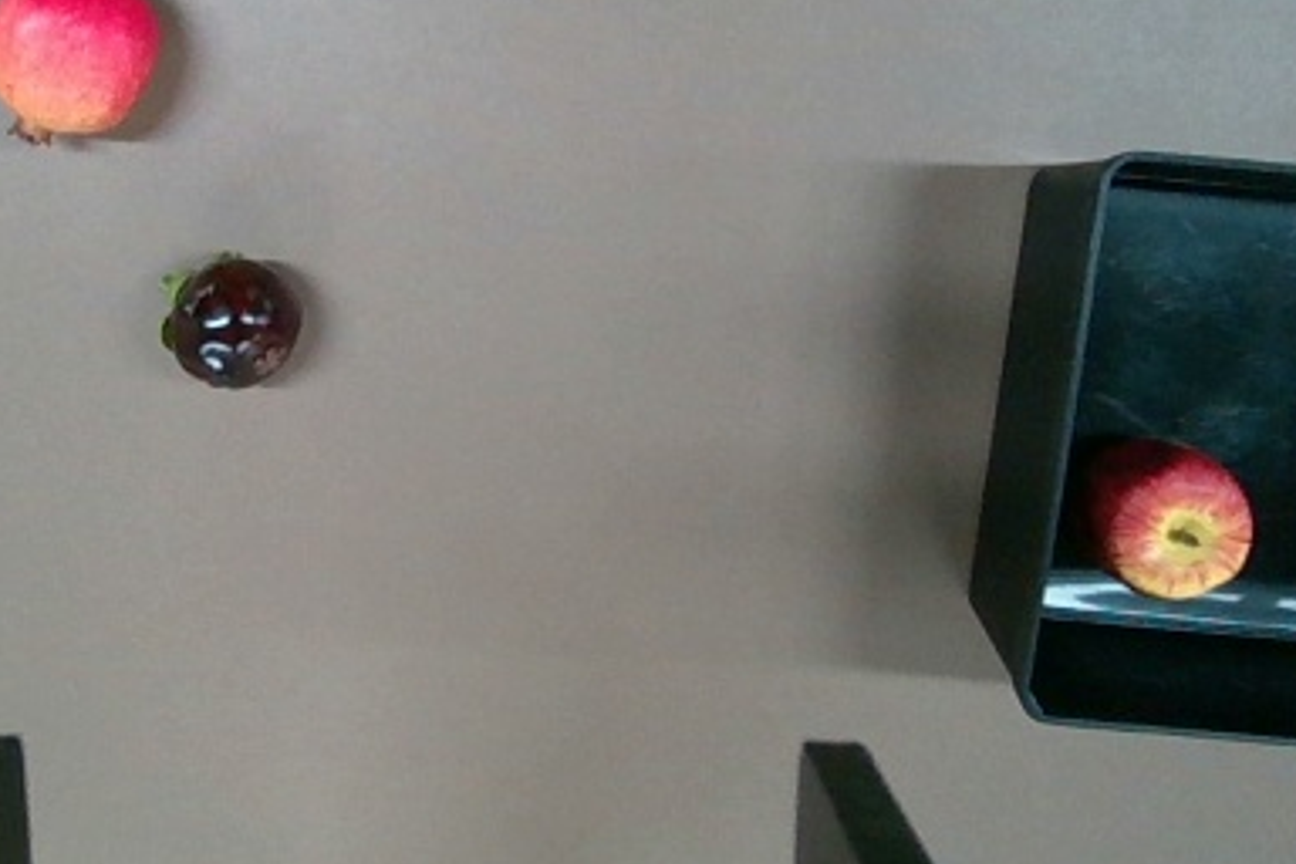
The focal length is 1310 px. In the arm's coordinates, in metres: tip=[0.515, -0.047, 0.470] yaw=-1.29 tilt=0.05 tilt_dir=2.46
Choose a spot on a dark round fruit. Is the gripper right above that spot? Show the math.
Dark round fruit: pixel (237, 325)
Going straight down, the gripper lands at: (516, 326)
Error right in the image: about -0.124 m
Error up in the image: about 0.009 m
Image right, in the arm's axes = (cos(yaw), sin(yaw)) = (cos(-1.29), sin(-1.29)) = (0.277, -0.961)
Image up, in the arm's axes = (-sin(yaw), cos(yaw)) = (0.961, 0.277)
Move = error right * image right + error up * image up = -0.124 * (0.277, -0.961) + 0.009 * (0.961, 0.277) = (-0.026, 0.122) m
New position = tip + move = (0.515, -0.047) + (-0.026, 0.122) = (0.489, 0.075) m
Length of the move = sqrt((-0.026)^2 + 0.122^2) = 0.125 m
Lined up (within 0.02 m)? 0.125 >= 0.02, so no
